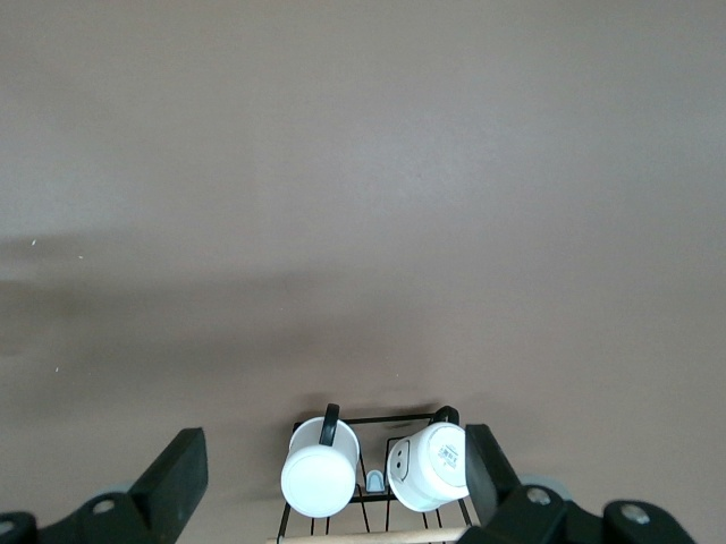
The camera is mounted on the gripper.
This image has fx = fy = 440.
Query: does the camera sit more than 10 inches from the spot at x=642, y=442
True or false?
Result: True
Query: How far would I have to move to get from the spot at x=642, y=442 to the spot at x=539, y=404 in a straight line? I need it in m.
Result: Estimated: 0.178 metres.
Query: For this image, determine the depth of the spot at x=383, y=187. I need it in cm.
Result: It's about 60.2 centimetres away.
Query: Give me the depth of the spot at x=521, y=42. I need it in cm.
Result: About 57.4 centimetres from the camera.
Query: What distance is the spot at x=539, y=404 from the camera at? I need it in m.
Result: Somewhere near 0.655 metres.
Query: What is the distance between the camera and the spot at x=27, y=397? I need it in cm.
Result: Estimated at 64.2 centimetres.
